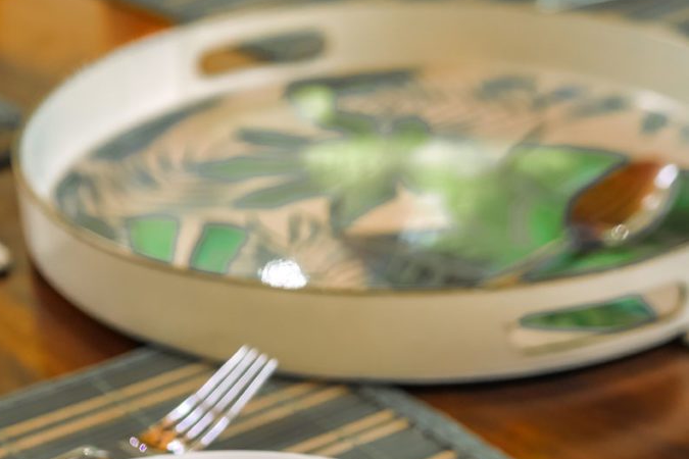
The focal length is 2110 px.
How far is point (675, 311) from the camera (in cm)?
91.9
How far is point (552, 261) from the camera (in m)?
0.966
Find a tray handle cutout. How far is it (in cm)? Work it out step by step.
Location: (262, 51)
Opposite edges: (198, 63), (326, 41)
Size in the image = sqrt((326 - 198)**2 + (63 - 41)**2) = 130 px
Real size ~ 7.7 cm
Depth = focal length * real size / size in the image = 2110 * 7.7 / 130 = 125.0 cm
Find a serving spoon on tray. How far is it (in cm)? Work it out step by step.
Location: (604, 215)
Opposite edges: (485, 287), (678, 169)
Size in the image = sqrt((678 - 485)**2 + (287 - 169)**2) = 226 px
Real size ~ 10.8 cm
Depth = focal length * real size / size in the image = 2110 * 10.8 / 226 = 100.8 cm
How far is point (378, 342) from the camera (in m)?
0.889
